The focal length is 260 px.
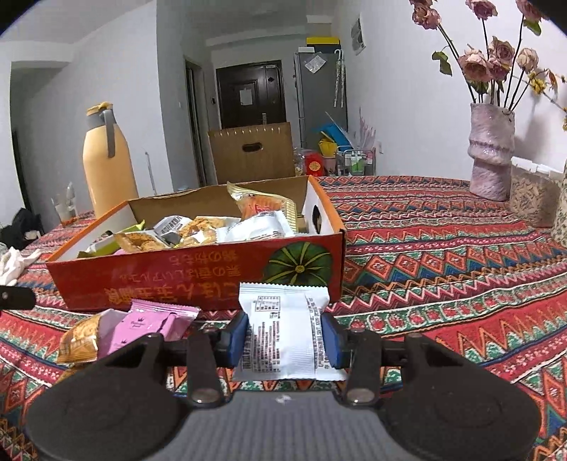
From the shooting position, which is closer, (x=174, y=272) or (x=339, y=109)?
(x=174, y=272)

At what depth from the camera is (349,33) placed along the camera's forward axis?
183.7 centimetres

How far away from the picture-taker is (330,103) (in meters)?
2.620

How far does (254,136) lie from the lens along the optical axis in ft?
3.757

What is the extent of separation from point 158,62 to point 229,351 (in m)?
3.122

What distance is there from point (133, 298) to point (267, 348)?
6.97 inches

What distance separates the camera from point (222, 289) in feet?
0.732

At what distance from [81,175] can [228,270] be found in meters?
3.570

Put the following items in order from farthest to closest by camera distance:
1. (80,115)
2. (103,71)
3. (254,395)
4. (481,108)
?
(80,115) → (103,71) → (481,108) → (254,395)

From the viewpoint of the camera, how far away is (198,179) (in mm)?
3506

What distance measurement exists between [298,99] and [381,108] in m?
1.383

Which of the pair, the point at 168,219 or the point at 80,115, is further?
the point at 80,115

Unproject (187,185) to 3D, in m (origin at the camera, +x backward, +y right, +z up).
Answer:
(-3.077, -1.222, 0.885)

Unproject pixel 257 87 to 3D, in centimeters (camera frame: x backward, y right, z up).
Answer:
(-402.0, -47.9, 301.7)

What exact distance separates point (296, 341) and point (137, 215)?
0.414m

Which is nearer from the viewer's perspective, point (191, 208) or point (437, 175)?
point (191, 208)

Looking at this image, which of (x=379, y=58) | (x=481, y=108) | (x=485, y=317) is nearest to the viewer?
(x=485, y=317)

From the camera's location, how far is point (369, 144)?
6.525 feet

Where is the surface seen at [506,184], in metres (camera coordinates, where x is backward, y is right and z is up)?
(-0.461, 0.548, 0.175)

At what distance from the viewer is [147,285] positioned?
219 mm

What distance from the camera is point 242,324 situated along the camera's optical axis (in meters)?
0.121

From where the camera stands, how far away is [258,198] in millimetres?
320

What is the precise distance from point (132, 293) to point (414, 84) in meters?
1.453
